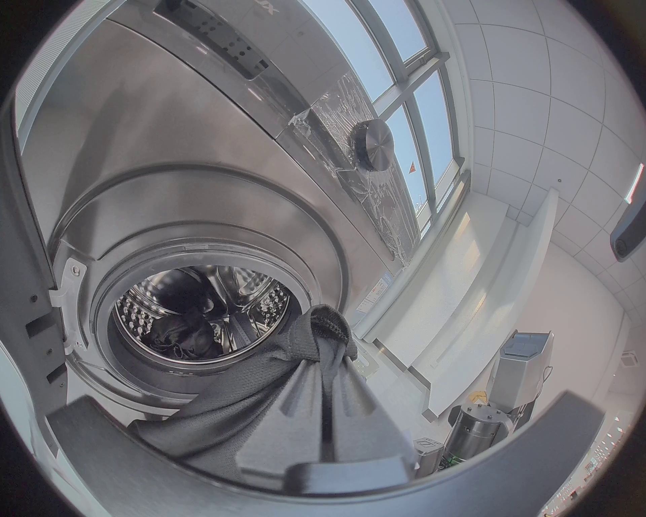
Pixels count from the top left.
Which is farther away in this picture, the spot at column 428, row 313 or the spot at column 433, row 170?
spot at column 428, row 313
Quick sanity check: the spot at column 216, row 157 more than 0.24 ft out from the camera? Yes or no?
yes
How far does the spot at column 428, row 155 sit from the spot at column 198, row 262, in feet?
6.6
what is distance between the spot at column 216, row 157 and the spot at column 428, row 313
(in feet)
8.3
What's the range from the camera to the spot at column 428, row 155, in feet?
4.7
